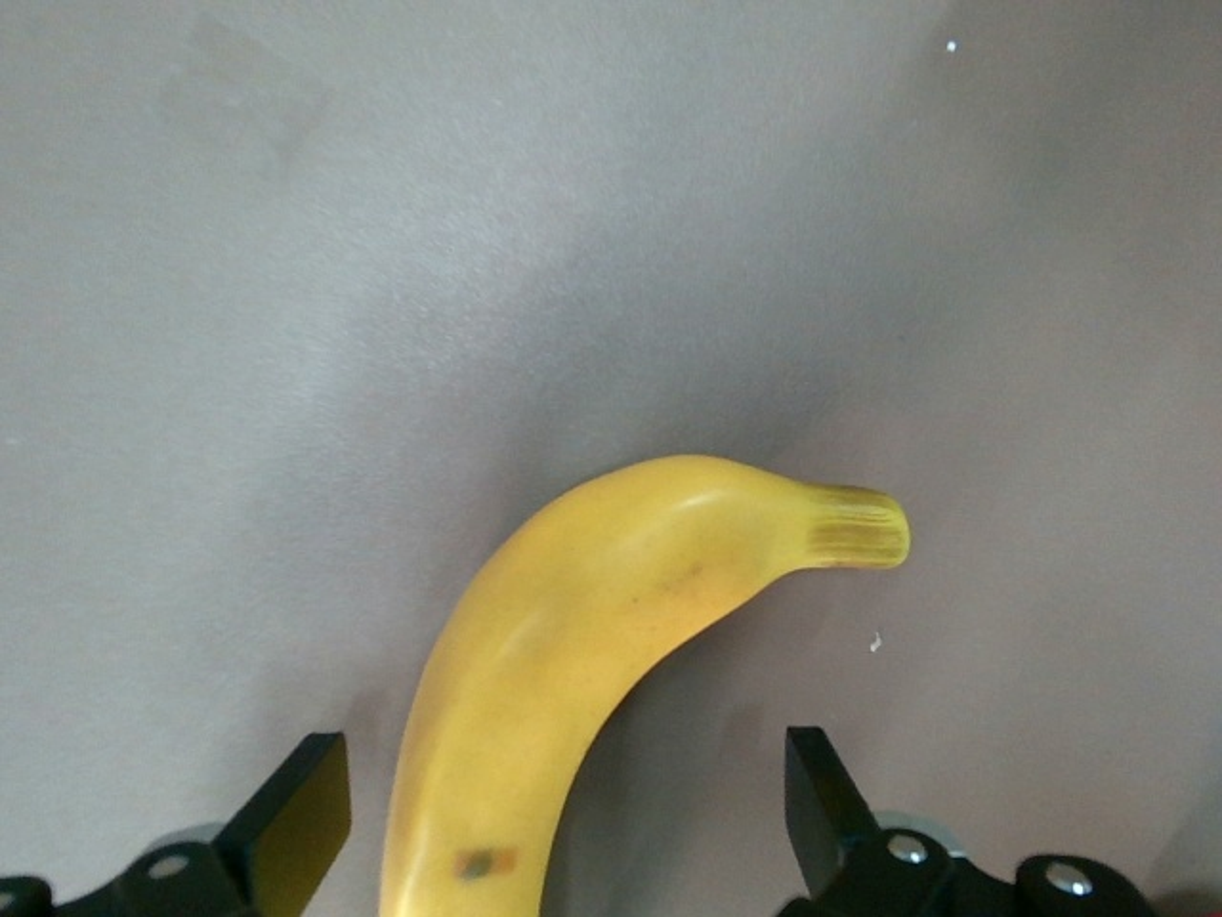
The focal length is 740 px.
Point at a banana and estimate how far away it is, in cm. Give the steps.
Position in the image: (659, 545)
Endpoints: (383, 861), (781, 476)
Apparent size = √((781 − 383)² + (861 − 476)²) = 554 px
Real size ≈ 11.1 cm
Depth = focal length × real size / apparent size = 740 × 11.1 / 554 = 14.8 cm
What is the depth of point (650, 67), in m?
0.17
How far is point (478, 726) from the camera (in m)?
0.14
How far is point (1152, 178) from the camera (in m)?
0.19
